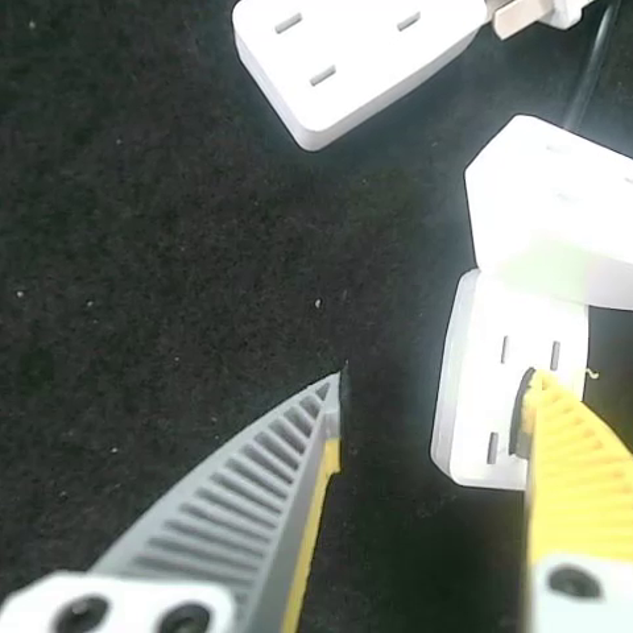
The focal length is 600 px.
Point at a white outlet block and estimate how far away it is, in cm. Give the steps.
Pixel: (504, 330)
Endpoints: (497, 486), (524, 293)
Span in pixels = √((524 - 497)² + (486 - 293)²) = 195 px
True span ≈ 4.3 cm
Distance from the camera = focal length × true span / span in pixels = 600 × 4.3 / 195 = 13.2 cm
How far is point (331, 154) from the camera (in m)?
0.15
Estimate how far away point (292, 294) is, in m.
0.14
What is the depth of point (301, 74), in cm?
12.5
